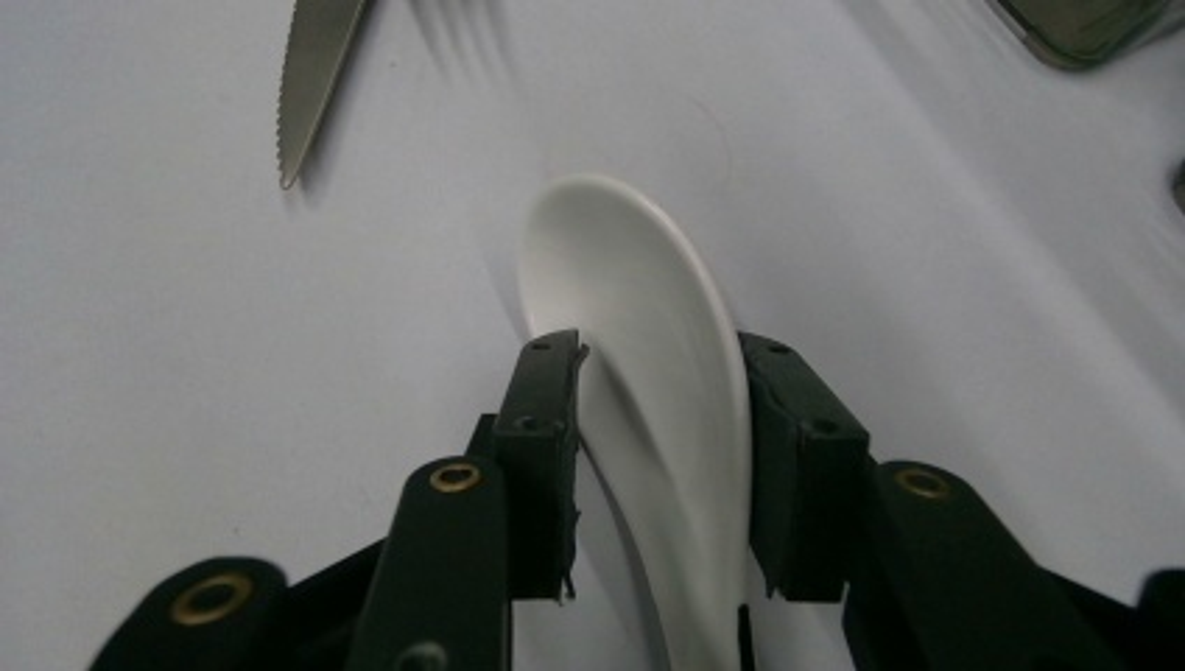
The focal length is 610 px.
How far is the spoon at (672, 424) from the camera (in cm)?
9.4
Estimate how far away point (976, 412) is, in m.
0.111
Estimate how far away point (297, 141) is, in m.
0.125
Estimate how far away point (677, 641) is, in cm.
8.7
